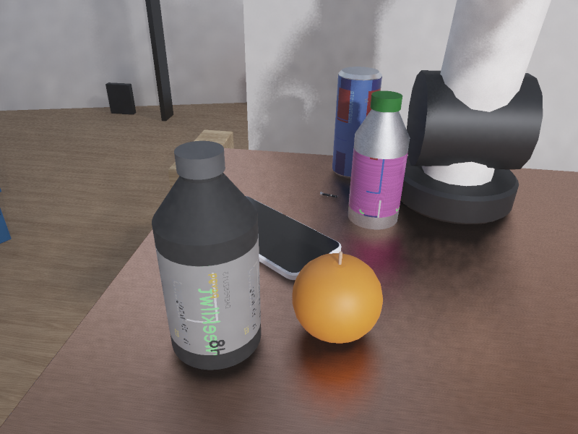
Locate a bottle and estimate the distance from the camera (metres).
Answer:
[378, 163], 0.453 metres

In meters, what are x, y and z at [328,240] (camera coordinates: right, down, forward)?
(0.040, 0.024, 0.457)

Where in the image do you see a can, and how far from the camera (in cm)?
(352, 112), 55.1 cm

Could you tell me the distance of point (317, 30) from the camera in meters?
0.831

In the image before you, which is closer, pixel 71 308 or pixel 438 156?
pixel 438 156

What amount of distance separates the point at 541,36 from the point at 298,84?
431mm

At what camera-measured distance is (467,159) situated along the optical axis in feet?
1.598

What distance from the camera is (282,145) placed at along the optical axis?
0.954 meters

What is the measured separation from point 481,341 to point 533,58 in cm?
65.0

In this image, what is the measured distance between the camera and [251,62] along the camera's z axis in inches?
34.53

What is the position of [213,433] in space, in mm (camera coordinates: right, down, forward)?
(-47, 135, 283)

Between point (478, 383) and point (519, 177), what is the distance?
37.9 centimetres

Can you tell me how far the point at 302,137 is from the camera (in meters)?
0.939

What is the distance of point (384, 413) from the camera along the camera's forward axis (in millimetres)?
297

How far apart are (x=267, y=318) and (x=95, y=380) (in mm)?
133

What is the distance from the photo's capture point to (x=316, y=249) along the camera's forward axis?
444mm

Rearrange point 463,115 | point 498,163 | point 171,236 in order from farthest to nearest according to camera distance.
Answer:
1. point 498,163
2. point 463,115
3. point 171,236

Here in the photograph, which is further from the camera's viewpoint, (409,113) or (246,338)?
(409,113)

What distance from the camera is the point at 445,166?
50.3cm
